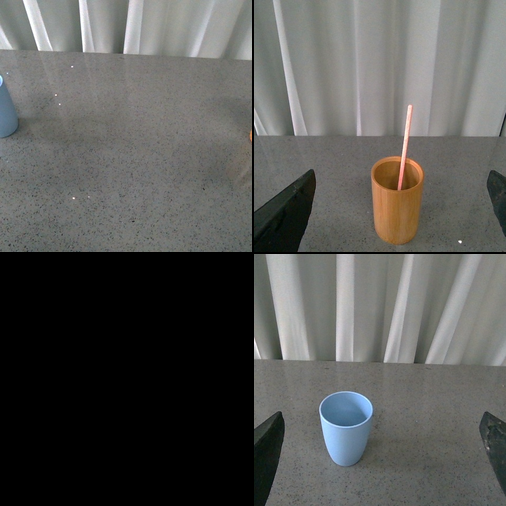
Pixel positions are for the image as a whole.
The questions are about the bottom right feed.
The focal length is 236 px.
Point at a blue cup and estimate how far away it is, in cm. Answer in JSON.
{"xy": [345, 428], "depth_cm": 31.1}
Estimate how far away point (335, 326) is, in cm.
63.9
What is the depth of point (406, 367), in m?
0.65
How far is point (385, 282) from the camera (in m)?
0.58
